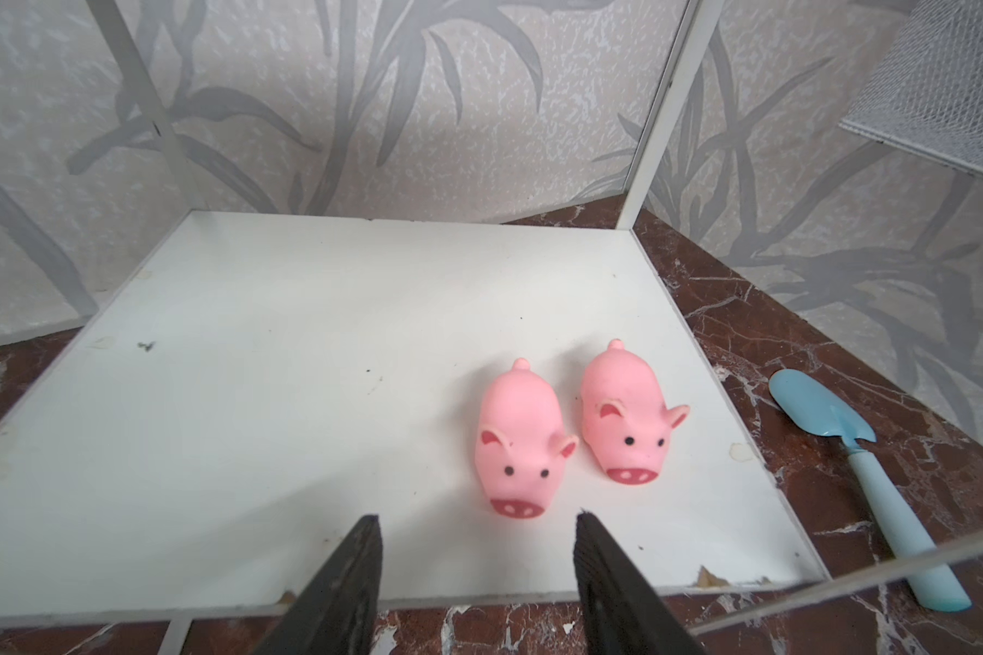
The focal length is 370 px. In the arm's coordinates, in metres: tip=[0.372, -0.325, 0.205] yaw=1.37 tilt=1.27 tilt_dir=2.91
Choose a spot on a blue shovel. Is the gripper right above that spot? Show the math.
Blue shovel: pixel (864, 471)
Spot straight below the gripper: (466, 576)
Error right in the image ~ 0.345 m
Error up in the image ~ 0.107 m
Image right, in the arm's axes = (cos(yaw), sin(yaw)) = (cos(1.37), sin(1.37)) = (0.199, 0.980)
Image up, in the arm's axes = (-sin(yaw), cos(yaw)) = (-0.980, 0.199)
Move = error right * image right + error up * image up = 0.345 * (0.199, 0.980) + 0.107 * (-0.980, 0.199) = (-0.036, 0.359) m
Target = tip + move = (0.372, -0.325) + (-0.036, 0.359) = (0.336, 0.034) m
Length of the move = sqrt((-0.036)**2 + 0.359**2) = 0.361 m
Lined up (within 0.02 m)? 0.361 >= 0.02, so no
